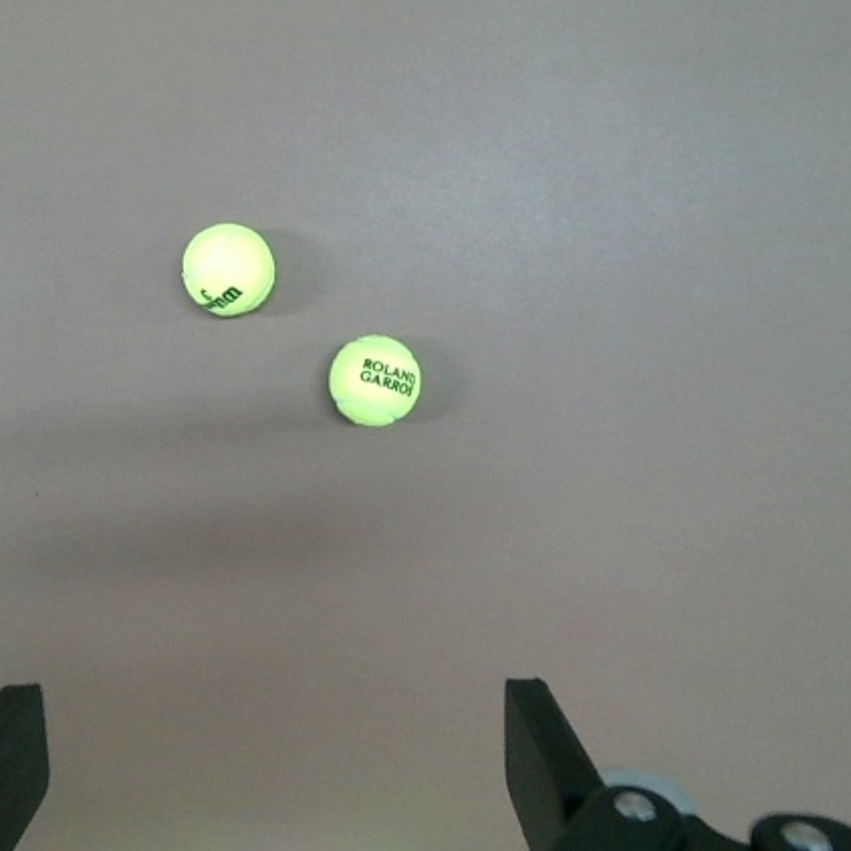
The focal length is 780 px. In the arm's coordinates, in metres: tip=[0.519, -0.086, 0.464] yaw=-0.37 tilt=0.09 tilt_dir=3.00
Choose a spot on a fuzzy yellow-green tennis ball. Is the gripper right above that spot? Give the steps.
Fuzzy yellow-green tennis ball: pixel (226, 257)
Spot straight below the gripper: (355, 414)
Error right in the picture ≈ -0.091 m
Error up in the picture ≈ 0.116 m
Picture right, in the arm's axes = (cos(yaw), sin(yaw)) = (cos(-0.37), sin(-0.37)) = (0.932, -0.362)
Picture up, in the arm's axes = (-sin(yaw), cos(yaw)) = (0.362, 0.932)
Move = error right * picture right + error up * picture up = -0.091 * (0.932, -0.362) + 0.116 * (0.362, 0.932) = (-0.043, 0.141) m
Target = tip + move = (0.519, -0.086) + (-0.043, 0.141) = (0.476, 0.055) m
Length of the move = sqrt((-0.043)^2 + 0.141^2) = 0.147 m
Lined up (within 0.02 m)? 0.147 >= 0.02, so no
